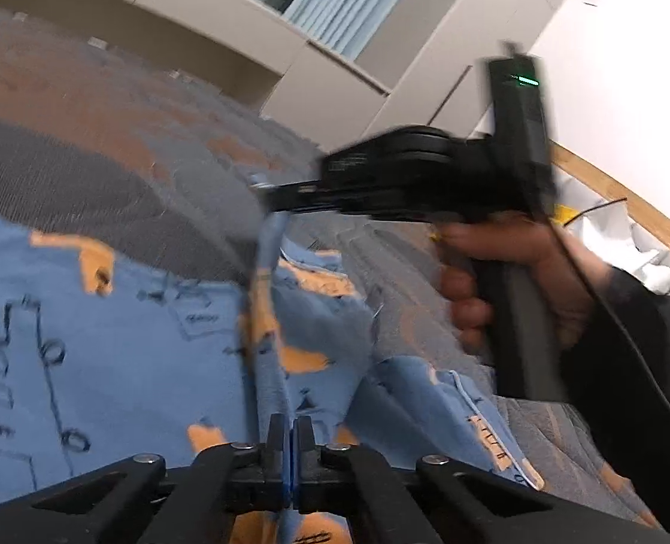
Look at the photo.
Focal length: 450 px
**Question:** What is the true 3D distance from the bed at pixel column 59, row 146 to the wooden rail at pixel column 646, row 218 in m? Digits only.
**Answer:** 1.601

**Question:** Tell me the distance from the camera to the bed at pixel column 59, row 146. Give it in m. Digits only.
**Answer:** 0.320

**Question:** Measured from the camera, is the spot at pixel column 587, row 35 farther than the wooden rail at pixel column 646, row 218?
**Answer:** yes

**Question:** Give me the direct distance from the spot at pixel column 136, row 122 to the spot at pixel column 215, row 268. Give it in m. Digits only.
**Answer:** 0.321

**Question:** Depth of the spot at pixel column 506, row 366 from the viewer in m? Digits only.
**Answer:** 0.224

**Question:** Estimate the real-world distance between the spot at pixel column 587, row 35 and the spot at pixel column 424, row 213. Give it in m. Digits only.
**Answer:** 2.310

